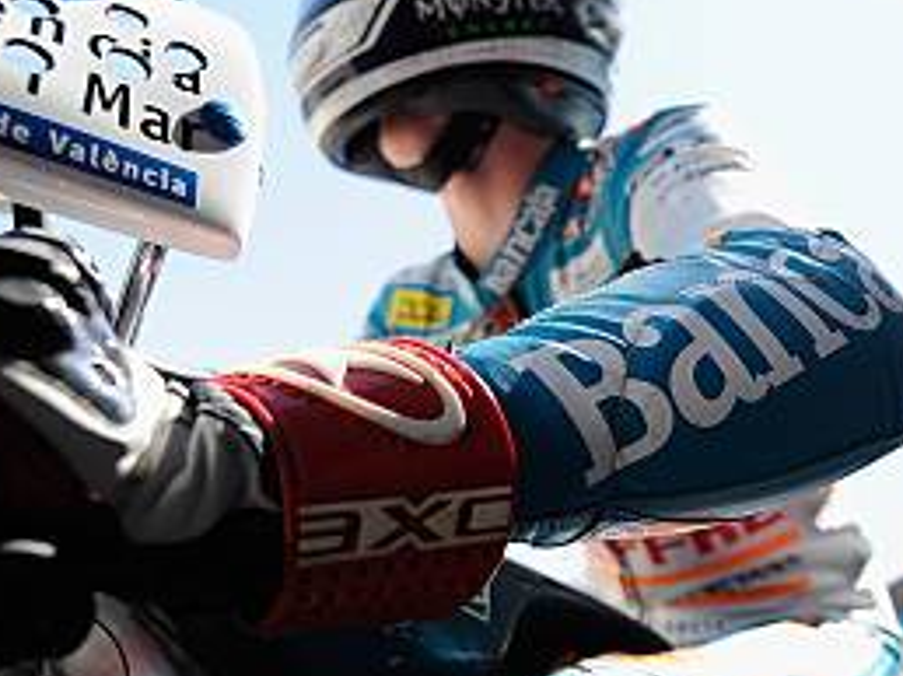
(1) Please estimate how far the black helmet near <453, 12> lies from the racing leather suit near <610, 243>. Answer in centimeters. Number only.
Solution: 30
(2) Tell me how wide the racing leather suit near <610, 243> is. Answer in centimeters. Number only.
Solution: 42
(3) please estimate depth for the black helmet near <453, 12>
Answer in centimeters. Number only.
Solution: 163
